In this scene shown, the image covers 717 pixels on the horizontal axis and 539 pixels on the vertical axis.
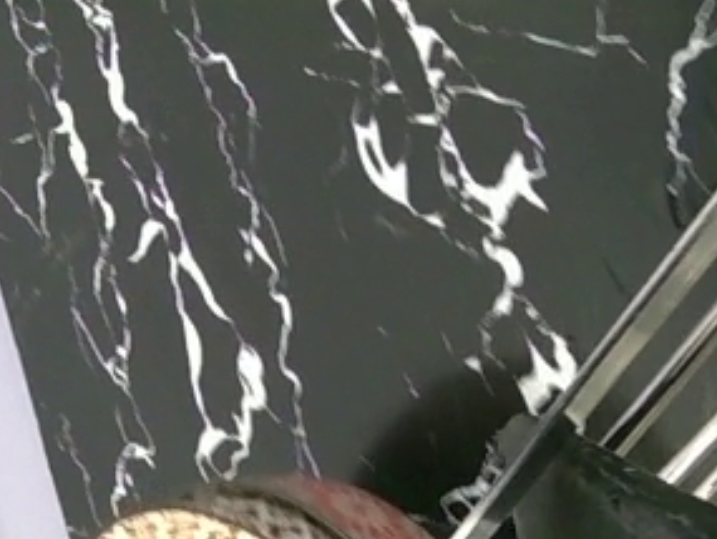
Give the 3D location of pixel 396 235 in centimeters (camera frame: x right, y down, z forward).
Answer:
(0.9, -0.9, 26.9)

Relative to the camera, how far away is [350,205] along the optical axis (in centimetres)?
27.7

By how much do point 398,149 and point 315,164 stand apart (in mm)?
30

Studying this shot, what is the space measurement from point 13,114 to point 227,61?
12.5cm

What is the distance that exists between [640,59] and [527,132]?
3.1 cm

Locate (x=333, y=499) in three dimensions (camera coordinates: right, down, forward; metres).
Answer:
(-0.007, 0.055, 0.235)

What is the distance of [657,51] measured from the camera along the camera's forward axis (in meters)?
0.217

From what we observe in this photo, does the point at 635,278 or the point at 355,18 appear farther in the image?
the point at 355,18

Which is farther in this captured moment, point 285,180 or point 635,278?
point 285,180

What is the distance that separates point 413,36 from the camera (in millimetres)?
255

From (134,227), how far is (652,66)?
19.0cm

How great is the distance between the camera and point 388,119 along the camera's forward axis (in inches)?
10.41

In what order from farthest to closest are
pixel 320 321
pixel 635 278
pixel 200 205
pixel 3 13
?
pixel 3 13
pixel 200 205
pixel 320 321
pixel 635 278

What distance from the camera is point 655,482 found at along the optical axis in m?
0.113

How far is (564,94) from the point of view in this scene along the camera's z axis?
9.13 inches

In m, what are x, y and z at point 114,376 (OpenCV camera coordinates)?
(-0.093, 0.041, 0.365)

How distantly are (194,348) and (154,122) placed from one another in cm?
7.8

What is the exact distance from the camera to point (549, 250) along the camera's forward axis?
0.790 feet

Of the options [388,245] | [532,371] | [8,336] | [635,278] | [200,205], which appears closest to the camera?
[635,278]

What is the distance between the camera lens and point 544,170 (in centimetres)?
23.8

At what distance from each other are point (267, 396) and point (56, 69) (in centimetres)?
14.8

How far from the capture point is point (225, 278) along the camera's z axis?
0.316 metres

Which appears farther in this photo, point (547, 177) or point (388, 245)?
point (388, 245)
